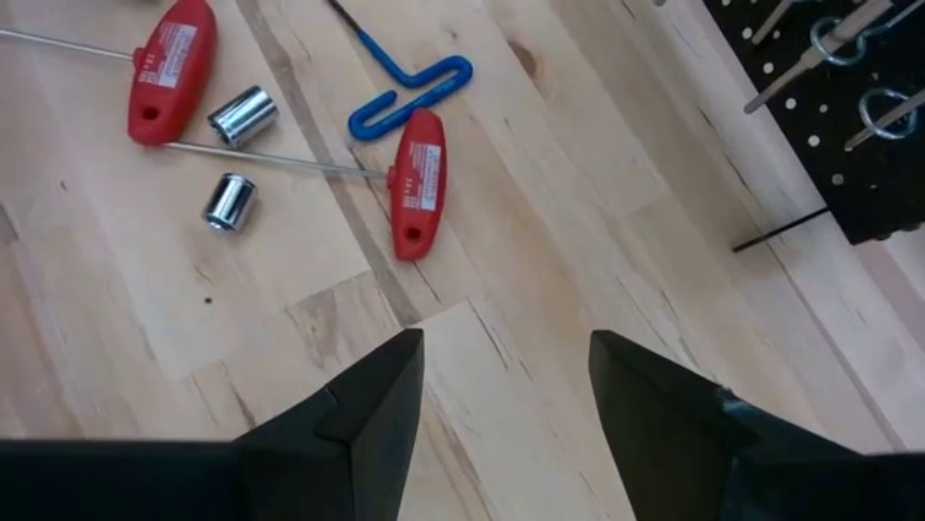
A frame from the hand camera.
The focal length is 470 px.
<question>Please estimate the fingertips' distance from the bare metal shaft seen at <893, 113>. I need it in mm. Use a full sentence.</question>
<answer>Distance from the claw tips to the bare metal shaft seen at <893, 113> is estimated at 236 mm.</answer>
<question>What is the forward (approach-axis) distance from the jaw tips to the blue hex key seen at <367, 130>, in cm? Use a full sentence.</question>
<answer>Projected onto the approach axis, the distance from the fingertips to the blue hex key seen at <367, 130> comes to 13.8 cm.</answer>
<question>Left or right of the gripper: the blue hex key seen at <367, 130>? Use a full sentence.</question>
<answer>From the hand's current position, the blue hex key seen at <367, 130> is to the left.</answer>
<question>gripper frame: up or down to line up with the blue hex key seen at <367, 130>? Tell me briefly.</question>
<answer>Move up.</answer>
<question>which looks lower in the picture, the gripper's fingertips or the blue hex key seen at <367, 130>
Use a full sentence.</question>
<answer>In the picture, the gripper's fingertips appear lower than the blue hex key seen at <367, 130>.</answer>
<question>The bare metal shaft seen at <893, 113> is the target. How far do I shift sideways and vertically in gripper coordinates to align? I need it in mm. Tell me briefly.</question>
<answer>It's 190 mm right and 45 mm up.</answer>
